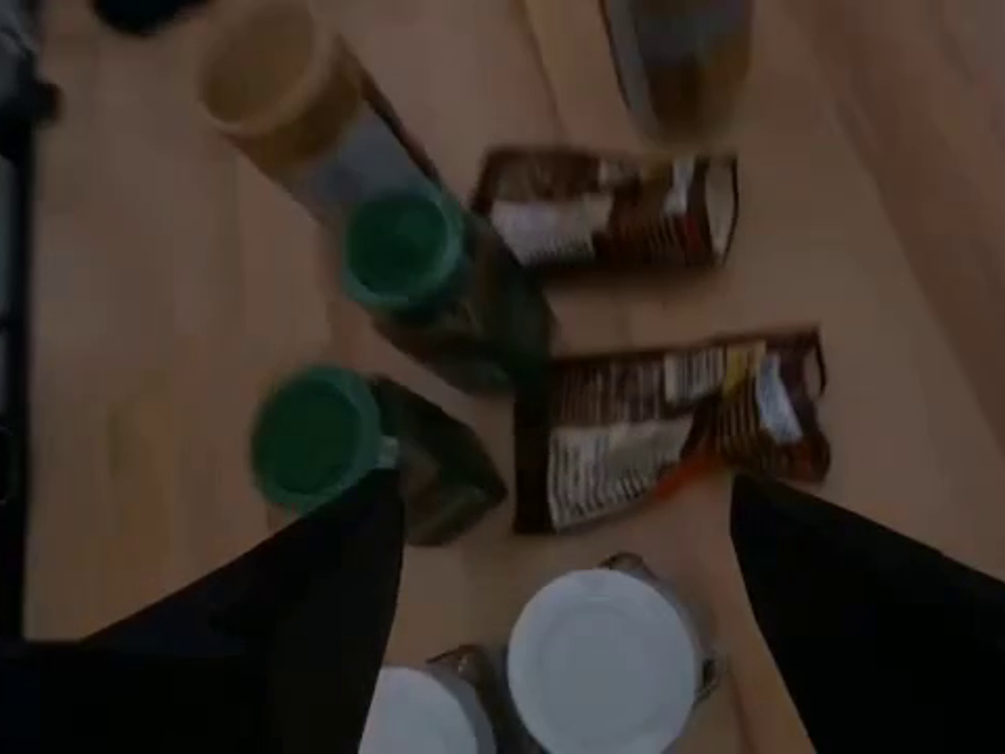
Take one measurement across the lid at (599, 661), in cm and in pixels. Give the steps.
Real span ≈ 4.4 cm
Edges: (509, 661), (698, 661)
Apparent span = 698 - 509 = 189 px
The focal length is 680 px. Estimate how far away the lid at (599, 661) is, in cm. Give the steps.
Depth = focal length * real span / apparent span = 680 * 4.4 / 189 = 15.8 cm
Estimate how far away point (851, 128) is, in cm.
28.6
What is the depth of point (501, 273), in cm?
23.2
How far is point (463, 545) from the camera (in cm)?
28.7
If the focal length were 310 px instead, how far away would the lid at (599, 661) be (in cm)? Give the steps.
Depth = focal length * real span / apparent span = 310 * 4.4 / 189 = 7.2 cm
